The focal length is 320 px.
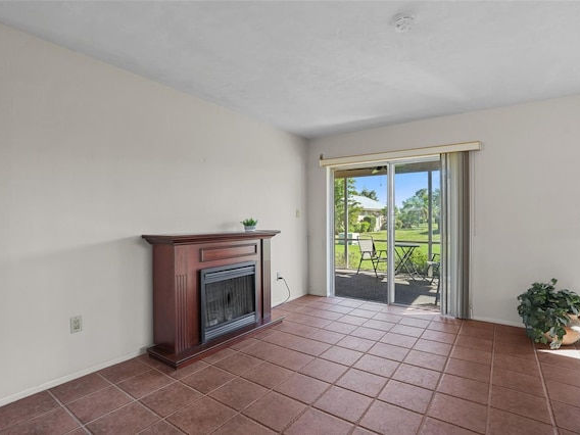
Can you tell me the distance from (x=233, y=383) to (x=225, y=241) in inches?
49.3

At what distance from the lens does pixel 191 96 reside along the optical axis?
320 centimetres

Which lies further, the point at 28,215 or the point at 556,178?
the point at 556,178

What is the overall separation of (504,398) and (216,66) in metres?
3.20

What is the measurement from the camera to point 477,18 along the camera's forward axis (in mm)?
1959

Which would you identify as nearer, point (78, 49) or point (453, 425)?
point (453, 425)

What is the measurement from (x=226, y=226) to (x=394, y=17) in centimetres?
253

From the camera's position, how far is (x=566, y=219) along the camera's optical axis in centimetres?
325

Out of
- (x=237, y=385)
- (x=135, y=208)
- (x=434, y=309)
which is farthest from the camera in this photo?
(x=434, y=309)

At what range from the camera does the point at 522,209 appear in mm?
3466

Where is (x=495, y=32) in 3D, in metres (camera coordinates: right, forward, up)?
(1.36, 2.10, 1.22)

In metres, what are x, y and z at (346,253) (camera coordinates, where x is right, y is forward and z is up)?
(0.90, 5.03, -0.57)

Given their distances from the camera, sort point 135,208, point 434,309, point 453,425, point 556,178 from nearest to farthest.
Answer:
point 453,425, point 135,208, point 556,178, point 434,309

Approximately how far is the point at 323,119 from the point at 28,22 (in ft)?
9.49

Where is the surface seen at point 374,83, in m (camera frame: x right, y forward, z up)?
(0.77, 2.92, 1.24)

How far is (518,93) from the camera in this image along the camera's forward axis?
3143 mm

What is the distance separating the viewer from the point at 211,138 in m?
3.43

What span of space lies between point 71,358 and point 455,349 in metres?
3.18

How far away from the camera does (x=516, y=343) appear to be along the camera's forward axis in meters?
3.03

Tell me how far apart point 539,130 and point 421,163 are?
1240 mm

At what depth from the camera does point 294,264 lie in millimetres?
4762

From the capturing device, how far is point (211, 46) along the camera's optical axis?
2.29 m
